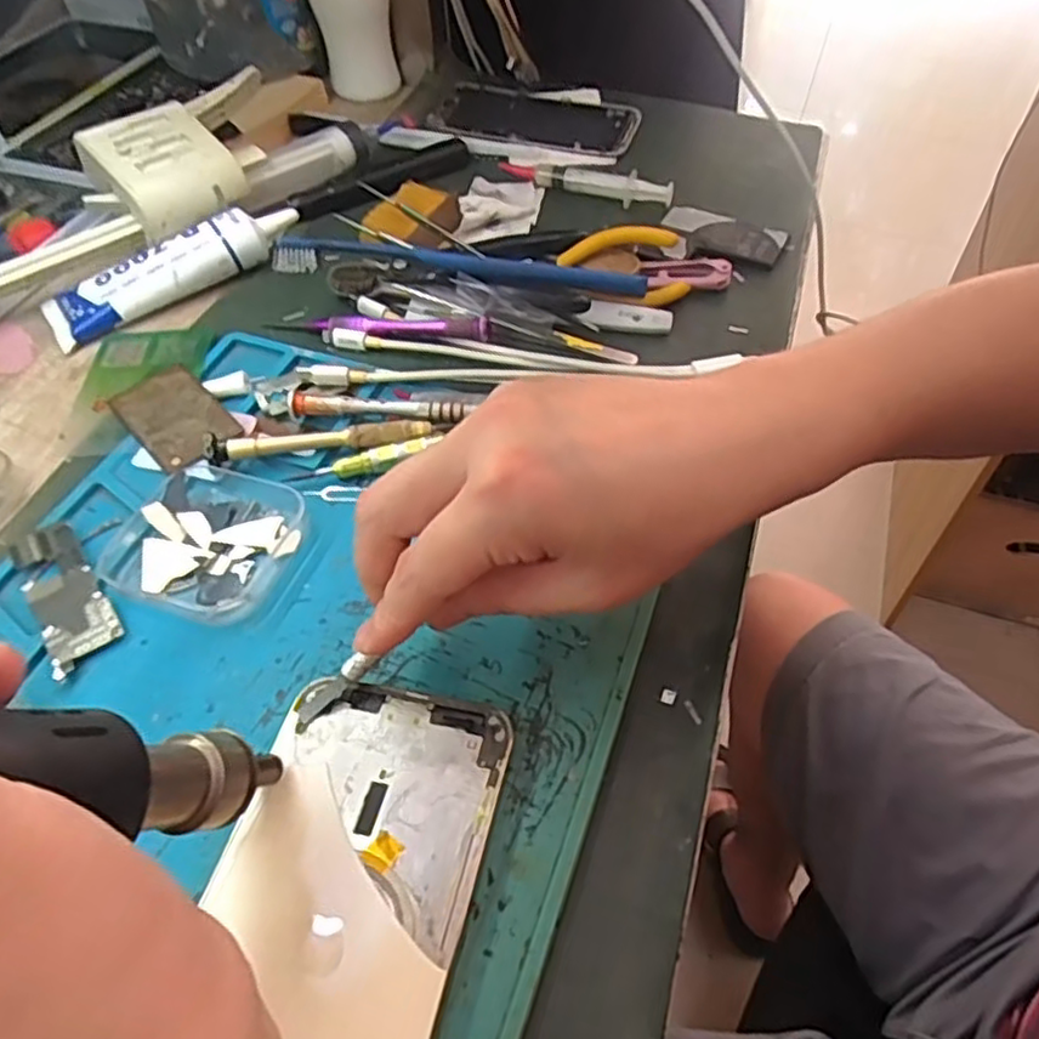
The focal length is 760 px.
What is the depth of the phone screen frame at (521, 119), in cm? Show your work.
Endpoints: (438, 107), (636, 135)
Real span ≈ 14.6 cm
Apparent span = sqrt((636 - 438)^2 + (135 - 107)^2) = 200 px
Distance = focal length * real span / apparent span = 760 * 14.6 / 200 = 55.5 cm
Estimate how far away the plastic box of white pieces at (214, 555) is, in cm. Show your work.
Endpoints: (126, 520), (289, 576)
Real span ≈ 6.9 cm
Apparent span = sqrt((289 - 126)^2 + (576 - 520)^2) = 172 px
Distance = focal length * real span / apparent span = 760 * 6.9 / 172 = 30.5 cm
